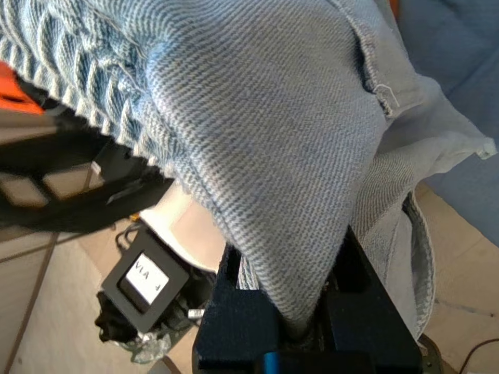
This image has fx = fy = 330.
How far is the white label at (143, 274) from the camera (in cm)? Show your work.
Real span ~ 6.5 cm
Edges: (133, 264), (159, 291)
Apparent span = sqrt((159 - 133)**2 + (291 - 264)**2) = 37 px
Distance from the camera = focal length * real span / apparent span = 330 * 6.5 / 37 = 58.0 cm
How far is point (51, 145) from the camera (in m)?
0.30
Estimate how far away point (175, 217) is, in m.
0.35
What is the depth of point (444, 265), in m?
1.03
